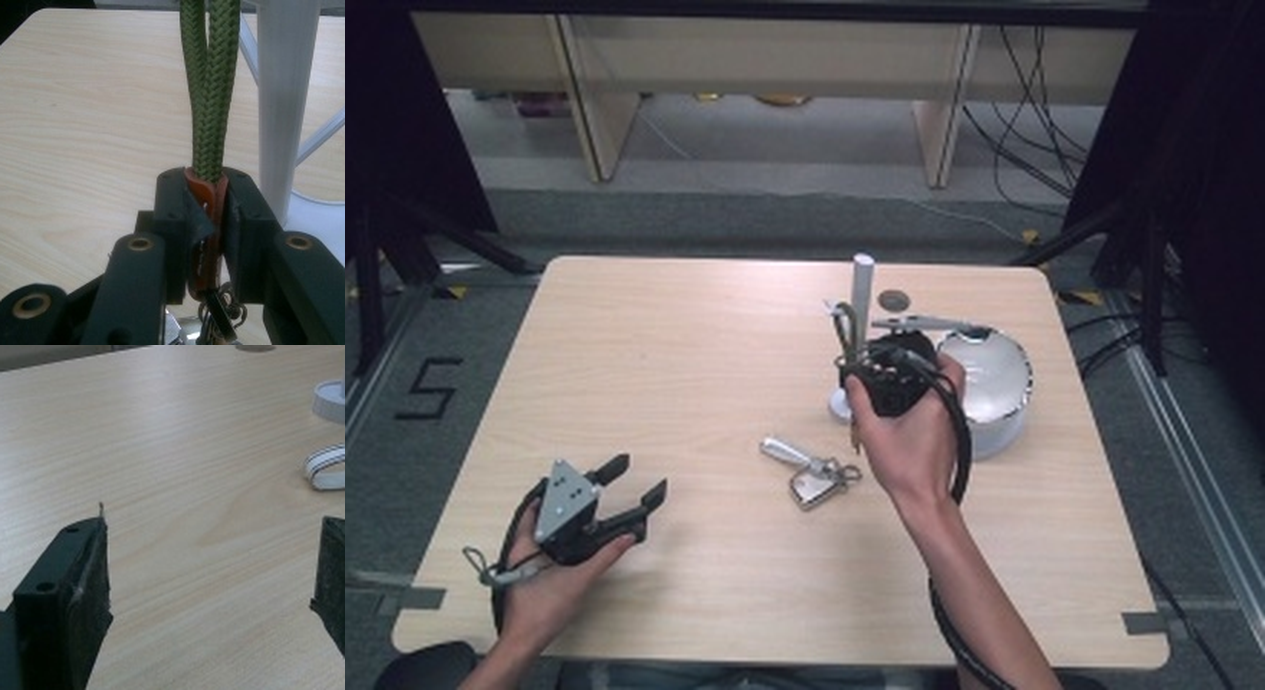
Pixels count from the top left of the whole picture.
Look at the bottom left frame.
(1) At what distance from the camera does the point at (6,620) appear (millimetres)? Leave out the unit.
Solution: 72
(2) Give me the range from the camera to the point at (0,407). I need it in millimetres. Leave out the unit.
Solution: 356
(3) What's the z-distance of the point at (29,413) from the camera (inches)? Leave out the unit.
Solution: 13.5
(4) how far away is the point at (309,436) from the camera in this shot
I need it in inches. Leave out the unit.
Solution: 11.6
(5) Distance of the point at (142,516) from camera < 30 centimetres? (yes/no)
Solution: Yes
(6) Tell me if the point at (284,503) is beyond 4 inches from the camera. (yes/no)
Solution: Yes
